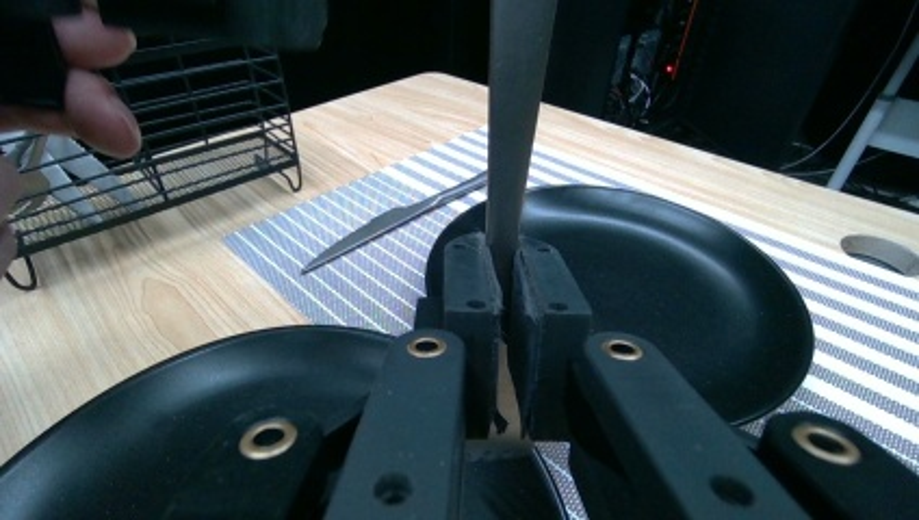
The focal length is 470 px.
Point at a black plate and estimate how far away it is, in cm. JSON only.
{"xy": [683, 287], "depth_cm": 29.3}
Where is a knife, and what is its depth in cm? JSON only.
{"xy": [399, 215], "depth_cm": 37.1}
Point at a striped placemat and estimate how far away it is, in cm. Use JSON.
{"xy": [859, 386], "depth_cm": 24.4}
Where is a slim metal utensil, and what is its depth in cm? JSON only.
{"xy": [514, 94], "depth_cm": 7.3}
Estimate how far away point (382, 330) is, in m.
0.28
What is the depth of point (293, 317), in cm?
28.6
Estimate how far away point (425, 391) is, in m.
0.06
